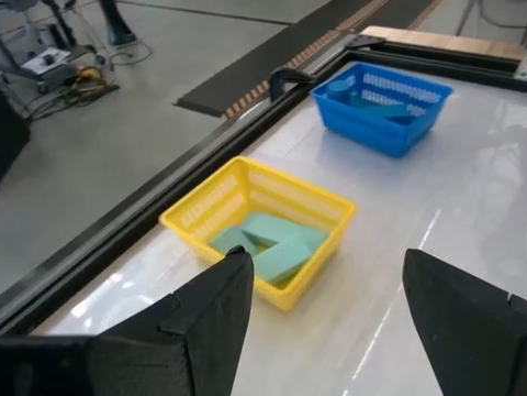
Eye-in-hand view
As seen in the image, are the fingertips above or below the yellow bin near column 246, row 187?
below
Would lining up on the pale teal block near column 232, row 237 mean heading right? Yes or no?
no
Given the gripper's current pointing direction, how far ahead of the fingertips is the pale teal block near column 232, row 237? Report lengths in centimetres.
22.2 cm
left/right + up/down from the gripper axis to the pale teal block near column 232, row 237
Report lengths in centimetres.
left by 7.6 cm and down by 9.8 cm
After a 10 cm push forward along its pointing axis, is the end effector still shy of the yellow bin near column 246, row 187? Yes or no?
yes
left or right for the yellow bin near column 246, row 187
left
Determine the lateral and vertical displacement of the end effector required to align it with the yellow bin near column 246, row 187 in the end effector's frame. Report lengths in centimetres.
left by 6.9 cm and down by 6.7 cm
